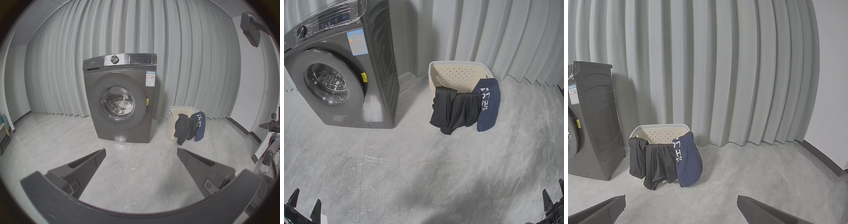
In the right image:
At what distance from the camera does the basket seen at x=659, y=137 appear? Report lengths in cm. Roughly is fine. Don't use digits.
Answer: Eighty-six centimetres.
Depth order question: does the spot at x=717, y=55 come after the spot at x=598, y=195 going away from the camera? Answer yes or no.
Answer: Yes.
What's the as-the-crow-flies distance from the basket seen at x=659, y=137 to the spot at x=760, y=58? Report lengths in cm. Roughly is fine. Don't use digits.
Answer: One hundred twenty centimetres.
